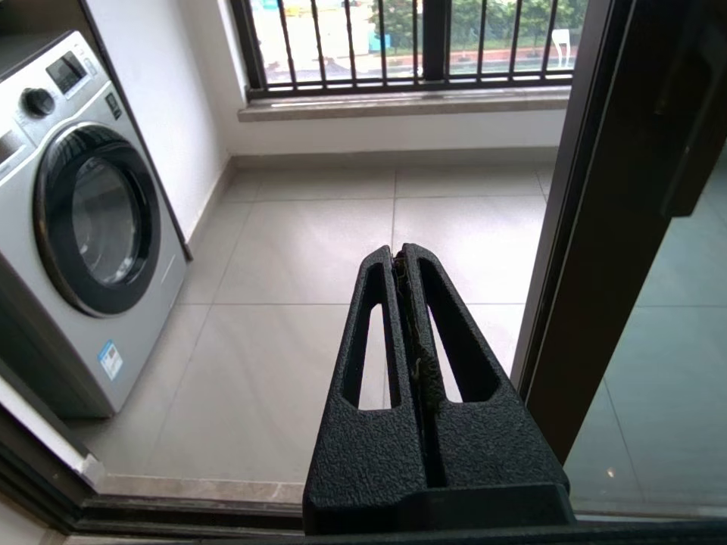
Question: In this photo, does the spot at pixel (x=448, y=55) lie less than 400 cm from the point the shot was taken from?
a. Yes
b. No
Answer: a.

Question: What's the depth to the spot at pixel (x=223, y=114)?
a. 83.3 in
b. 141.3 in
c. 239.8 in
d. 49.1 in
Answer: a.

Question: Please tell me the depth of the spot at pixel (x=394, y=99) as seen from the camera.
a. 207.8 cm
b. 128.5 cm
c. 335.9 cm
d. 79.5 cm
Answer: a.

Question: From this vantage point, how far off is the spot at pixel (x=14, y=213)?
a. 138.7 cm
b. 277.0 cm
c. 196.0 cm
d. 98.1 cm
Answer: d.

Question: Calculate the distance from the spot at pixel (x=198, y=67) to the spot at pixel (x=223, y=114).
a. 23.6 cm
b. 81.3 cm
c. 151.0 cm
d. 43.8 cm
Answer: a.

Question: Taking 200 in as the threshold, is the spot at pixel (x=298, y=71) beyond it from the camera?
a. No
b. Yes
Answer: a.

